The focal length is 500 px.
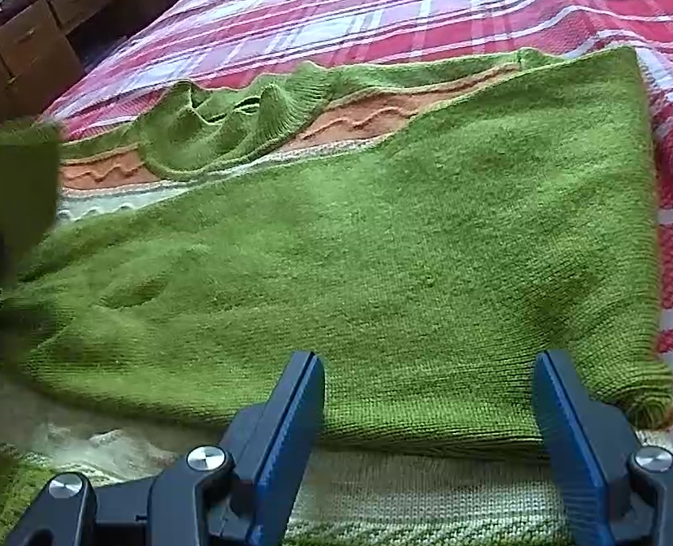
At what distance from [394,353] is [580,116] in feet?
0.371

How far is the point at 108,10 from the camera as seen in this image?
68.98 inches

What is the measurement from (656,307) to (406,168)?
0.108 metres

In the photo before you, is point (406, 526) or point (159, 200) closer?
point (406, 526)

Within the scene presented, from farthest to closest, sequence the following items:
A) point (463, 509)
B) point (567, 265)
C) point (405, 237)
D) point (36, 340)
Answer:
1. point (36, 340)
2. point (405, 237)
3. point (567, 265)
4. point (463, 509)

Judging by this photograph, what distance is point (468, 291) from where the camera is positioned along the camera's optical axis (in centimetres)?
13.9

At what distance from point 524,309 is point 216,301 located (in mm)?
107

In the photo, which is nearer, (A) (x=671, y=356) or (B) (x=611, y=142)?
(A) (x=671, y=356)

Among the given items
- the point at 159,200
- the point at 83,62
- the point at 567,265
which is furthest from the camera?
the point at 83,62

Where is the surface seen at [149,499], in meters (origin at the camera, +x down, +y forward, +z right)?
(0.037, 0.073, -0.032)

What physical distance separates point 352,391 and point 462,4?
285 mm

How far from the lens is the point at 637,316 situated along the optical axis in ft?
0.353

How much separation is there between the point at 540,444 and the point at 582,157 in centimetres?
9.7

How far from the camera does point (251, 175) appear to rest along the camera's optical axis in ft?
0.737

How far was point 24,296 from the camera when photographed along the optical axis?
0.745 ft

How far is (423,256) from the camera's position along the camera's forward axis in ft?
0.507

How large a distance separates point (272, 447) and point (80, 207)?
0.815 feet

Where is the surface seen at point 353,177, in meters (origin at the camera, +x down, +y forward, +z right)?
(-0.038, 0.200, 0.006)

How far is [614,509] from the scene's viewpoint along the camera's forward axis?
6.3 cm

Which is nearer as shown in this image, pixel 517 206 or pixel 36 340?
pixel 517 206

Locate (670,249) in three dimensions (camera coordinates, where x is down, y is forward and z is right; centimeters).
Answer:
(-0.5, 13.0, 10.3)

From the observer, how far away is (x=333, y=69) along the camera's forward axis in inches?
10.79

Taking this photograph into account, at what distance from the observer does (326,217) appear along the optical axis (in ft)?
0.617
